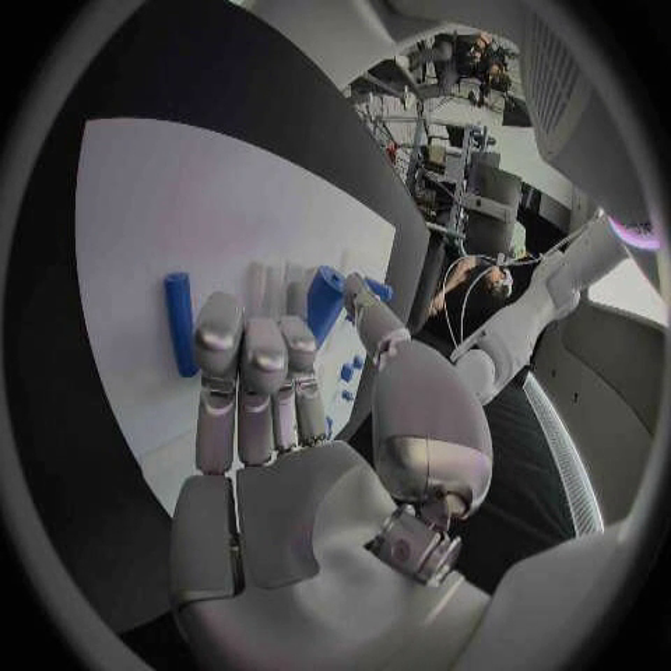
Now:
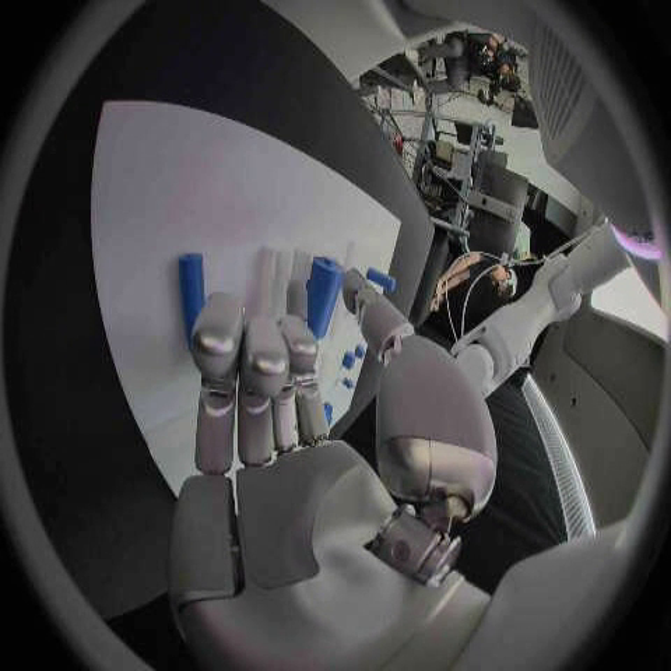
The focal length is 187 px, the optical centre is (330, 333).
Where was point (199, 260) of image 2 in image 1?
[185, 281]
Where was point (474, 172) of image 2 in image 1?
[467, 174]
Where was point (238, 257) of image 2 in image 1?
[228, 274]
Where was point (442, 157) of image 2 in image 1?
[435, 161]
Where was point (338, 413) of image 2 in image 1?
[338, 426]
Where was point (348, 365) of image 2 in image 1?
[347, 377]
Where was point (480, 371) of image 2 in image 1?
[481, 376]
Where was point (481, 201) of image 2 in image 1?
[475, 203]
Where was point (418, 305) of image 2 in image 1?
[416, 311]
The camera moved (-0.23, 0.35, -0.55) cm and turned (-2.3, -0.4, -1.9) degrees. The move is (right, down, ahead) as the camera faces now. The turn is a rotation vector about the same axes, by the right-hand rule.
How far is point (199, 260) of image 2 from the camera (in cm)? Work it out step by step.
Same point in image 1: (185, 281)
Lens distortion: too large to triangulate
Estimated depth ≈ 8.3 cm
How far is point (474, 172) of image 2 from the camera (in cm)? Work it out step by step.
Same point in image 1: (467, 174)
Lens distortion: too large to triangulate
Estimated depth ≈ 85.0 cm
